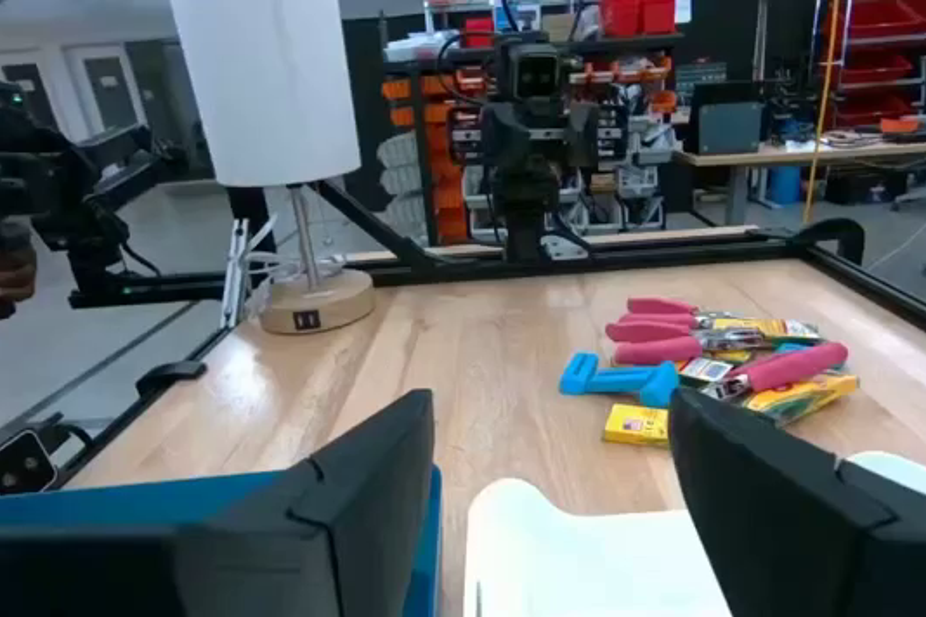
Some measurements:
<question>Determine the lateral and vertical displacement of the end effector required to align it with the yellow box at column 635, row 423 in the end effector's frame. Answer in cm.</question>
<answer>Right 8.9 cm / down 15.8 cm</answer>
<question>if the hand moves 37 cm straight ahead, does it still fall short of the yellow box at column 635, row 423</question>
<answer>No</answer>
